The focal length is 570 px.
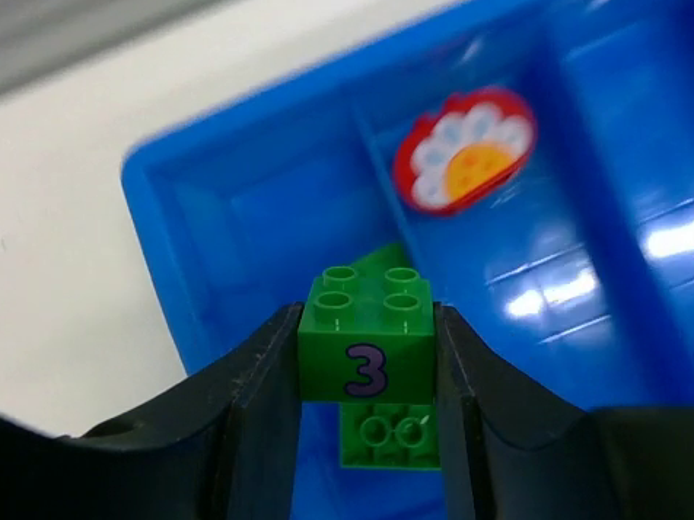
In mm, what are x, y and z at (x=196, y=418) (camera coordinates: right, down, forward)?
(-20, 21, 78)

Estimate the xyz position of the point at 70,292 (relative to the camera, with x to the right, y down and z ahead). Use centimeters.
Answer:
(-14.7, 1.7, 31.7)

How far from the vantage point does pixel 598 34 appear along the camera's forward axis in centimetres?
25.4

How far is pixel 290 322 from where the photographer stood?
5.05 inches

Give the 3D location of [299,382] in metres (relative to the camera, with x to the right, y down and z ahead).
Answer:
(-0.010, 0.027, 0.129)

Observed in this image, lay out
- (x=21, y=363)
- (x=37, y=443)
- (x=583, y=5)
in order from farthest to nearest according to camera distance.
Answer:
(x=21, y=363) → (x=583, y=5) → (x=37, y=443)

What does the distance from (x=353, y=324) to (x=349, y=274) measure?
0.079 ft

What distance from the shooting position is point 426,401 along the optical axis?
0.13 meters

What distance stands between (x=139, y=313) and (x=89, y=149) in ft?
0.31

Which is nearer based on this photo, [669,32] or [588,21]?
[588,21]

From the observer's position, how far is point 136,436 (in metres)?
0.07

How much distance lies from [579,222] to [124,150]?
0.782ft

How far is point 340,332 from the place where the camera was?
127 millimetres

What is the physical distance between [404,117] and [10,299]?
233 millimetres

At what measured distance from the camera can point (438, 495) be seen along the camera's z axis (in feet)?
0.88

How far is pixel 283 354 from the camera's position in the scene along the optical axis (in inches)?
4.44

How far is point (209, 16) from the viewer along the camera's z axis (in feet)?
1.02

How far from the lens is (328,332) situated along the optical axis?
12.8cm

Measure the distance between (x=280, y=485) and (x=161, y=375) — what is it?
212 mm

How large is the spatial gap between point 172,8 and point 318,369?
0.27 meters

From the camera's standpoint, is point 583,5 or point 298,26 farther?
point 298,26

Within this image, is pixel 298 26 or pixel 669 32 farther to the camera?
pixel 298 26

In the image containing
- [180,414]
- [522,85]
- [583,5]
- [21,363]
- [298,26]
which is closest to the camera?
[180,414]
